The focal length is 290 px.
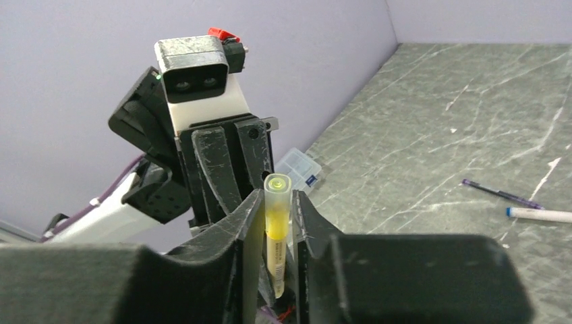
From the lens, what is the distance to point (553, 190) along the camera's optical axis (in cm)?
44.2

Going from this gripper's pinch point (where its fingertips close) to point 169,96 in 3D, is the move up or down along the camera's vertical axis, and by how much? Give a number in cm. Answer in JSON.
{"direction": "up", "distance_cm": 6.2}

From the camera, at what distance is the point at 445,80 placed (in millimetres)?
706

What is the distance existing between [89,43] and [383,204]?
632 mm

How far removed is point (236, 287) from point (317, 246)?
2.4 centimetres

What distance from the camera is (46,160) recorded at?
54.7cm

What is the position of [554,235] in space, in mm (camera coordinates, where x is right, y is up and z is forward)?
(370, -106, 408)

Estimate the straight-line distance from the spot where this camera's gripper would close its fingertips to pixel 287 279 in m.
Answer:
0.07

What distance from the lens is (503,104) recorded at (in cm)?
57.8

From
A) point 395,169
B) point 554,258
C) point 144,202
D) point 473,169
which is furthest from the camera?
point 395,169

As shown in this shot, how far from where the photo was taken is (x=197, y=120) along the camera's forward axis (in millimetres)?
213

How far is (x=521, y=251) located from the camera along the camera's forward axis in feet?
1.37

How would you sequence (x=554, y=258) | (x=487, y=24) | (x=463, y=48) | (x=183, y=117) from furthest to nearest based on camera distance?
(x=463, y=48) > (x=487, y=24) > (x=554, y=258) > (x=183, y=117)

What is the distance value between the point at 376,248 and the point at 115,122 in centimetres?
29.1

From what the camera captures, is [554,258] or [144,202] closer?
[144,202]

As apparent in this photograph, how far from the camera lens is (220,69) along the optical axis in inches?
7.43

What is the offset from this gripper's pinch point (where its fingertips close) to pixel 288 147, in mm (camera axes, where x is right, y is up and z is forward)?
(-3, 56, 679)

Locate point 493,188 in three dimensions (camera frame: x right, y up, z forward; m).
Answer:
(0.343, -0.047, 0.492)

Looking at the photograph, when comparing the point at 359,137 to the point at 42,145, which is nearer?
the point at 42,145

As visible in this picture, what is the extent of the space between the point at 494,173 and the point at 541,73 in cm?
25.0

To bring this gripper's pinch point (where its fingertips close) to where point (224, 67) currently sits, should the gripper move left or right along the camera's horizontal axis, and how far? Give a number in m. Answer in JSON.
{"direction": "left", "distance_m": 0.037}

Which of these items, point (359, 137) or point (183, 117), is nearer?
point (183, 117)

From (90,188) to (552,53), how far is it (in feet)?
3.23

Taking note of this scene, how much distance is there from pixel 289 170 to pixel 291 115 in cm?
15.4

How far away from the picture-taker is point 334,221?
632 millimetres

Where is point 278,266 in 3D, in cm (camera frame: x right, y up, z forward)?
(-0.8, -6.5, 17.8)

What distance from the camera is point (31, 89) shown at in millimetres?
505
